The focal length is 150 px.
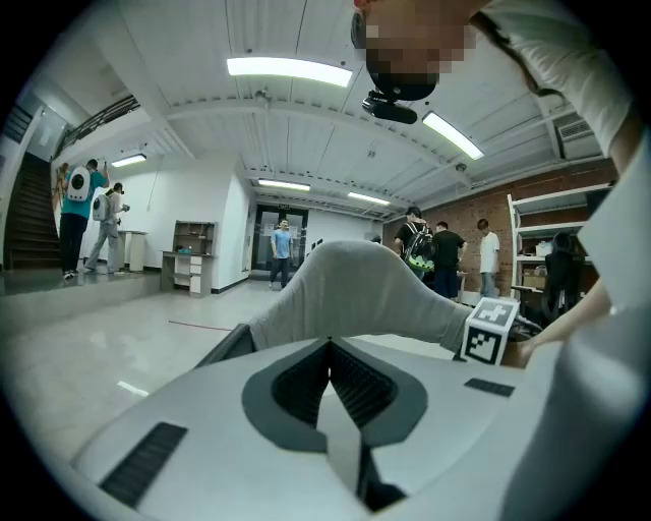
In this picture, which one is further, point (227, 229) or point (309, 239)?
point (309, 239)

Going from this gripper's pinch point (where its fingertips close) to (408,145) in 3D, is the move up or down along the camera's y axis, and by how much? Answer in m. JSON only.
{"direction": "up", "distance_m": 1.945}

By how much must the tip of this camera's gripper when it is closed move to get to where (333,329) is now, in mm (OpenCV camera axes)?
(16, 120, 250)

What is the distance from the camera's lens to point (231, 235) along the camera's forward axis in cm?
307.1

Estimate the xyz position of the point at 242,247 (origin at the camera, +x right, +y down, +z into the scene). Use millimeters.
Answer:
(-2244, -324, 3946)

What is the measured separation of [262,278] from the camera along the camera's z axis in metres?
4.652

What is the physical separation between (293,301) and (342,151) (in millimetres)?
3255

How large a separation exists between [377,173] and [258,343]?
3.999 m

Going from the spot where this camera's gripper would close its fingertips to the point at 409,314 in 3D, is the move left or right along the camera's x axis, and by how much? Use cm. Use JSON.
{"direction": "right", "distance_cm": 22.5}

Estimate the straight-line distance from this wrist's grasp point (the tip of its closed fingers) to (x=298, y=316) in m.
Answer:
0.215

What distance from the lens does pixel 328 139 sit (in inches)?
92.38

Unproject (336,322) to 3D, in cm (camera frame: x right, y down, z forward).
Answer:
(3.2, 15.7, 36.6)

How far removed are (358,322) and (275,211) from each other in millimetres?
4896

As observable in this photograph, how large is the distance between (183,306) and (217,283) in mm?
978

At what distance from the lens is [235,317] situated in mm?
1695

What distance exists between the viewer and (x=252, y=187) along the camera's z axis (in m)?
4.059

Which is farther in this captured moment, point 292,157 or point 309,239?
point 309,239

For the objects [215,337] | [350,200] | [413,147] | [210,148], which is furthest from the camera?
[350,200]

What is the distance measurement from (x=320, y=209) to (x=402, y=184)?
2.521 meters

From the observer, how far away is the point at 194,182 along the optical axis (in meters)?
2.395

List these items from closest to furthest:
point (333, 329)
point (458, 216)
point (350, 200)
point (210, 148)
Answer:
point (333, 329), point (210, 148), point (458, 216), point (350, 200)

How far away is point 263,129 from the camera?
2080mm

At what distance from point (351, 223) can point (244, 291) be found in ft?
12.571

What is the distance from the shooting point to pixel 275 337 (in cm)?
23.6

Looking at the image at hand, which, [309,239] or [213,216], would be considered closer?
[213,216]

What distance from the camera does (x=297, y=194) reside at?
4356mm

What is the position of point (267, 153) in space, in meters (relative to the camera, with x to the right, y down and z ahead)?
(-1.199, -2.261, 2.754)
